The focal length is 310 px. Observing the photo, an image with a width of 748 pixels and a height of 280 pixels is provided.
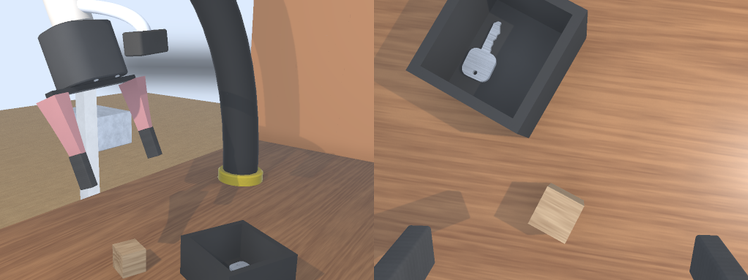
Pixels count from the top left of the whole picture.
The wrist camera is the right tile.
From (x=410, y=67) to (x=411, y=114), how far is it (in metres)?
0.063

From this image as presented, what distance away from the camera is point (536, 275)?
26.0 cm

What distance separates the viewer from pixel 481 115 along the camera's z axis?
27.0 cm

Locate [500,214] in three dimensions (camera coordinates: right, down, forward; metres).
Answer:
(-0.051, 0.063, 0.264)

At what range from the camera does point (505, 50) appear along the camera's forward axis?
0.882 feet

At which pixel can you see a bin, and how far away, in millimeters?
(512, 48), 268 millimeters

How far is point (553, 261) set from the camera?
26.0 cm

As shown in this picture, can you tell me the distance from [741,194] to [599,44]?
0.559ft

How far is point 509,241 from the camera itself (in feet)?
0.862

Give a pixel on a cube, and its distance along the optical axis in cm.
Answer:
(557, 212), 23.1 cm

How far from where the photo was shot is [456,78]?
0.270 metres

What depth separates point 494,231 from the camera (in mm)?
264

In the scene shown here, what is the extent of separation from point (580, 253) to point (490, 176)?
99 millimetres

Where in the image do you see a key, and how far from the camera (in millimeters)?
[482, 57], 267 millimeters

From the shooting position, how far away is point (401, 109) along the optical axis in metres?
0.275

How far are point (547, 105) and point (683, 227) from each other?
0.150m

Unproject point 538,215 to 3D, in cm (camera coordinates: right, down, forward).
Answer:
(-1.7, 5.6, 23.2)
